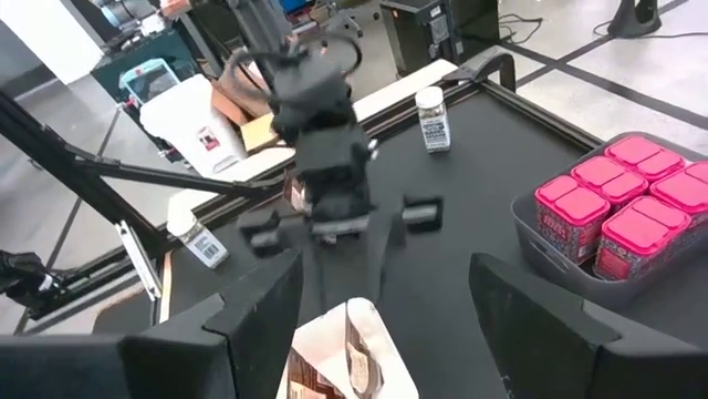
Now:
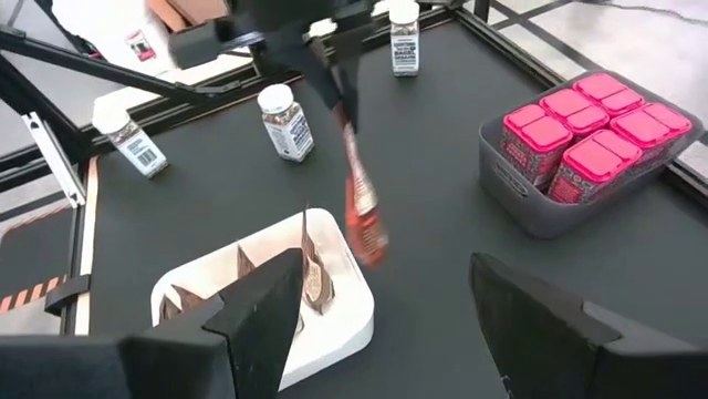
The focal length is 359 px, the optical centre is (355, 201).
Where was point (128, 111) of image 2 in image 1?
[193, 210]
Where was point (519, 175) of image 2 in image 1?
[556, 251]
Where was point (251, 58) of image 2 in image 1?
[294, 150]
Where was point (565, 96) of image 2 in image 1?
[597, 165]
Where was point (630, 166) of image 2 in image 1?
[679, 235]
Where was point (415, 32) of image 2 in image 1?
[442, 113]
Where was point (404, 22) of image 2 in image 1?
[430, 106]
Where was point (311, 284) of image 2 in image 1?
[358, 376]
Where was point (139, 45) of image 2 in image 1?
[206, 138]
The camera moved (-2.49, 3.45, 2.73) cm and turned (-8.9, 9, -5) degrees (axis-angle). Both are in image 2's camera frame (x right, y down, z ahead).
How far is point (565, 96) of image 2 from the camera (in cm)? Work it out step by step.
In image 1: (597, 165)
Lens distortion: small
With the camera's turn undone = (597, 165) rotated by (8.9, -9, 5) degrees = (531, 131)
Parallax in y = 131 - 96 = 35 px
Pixels from centre = 131 - 201 = -70 px
Depth = (focal length * move down - pixels from centre * move ahead) / parallax = (359 * 3.45 - (-70) * 2.73) / 35 = (1238.55 - (-191.1)) / 35 = 1429.65 / 35 = 40.8 cm
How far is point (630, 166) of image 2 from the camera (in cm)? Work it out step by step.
In image 1: (679, 235)
Lens distortion: small
With the camera's turn undone = (679, 235) rotated by (8.9, -9, 5) degrees = (586, 201)
Parallax in x = 586 - 630 = -44 px
Pixels from centre = 586 - 355 = 231 px
Depth = (focal length * move right - pixels from centre * move ahead) / parallax = (359 * (-2.49) - 231 * 2.73) / (-44) = (-893.91 - 630.63) / (-44) = -1524.54 / (-44) = 34.6 cm
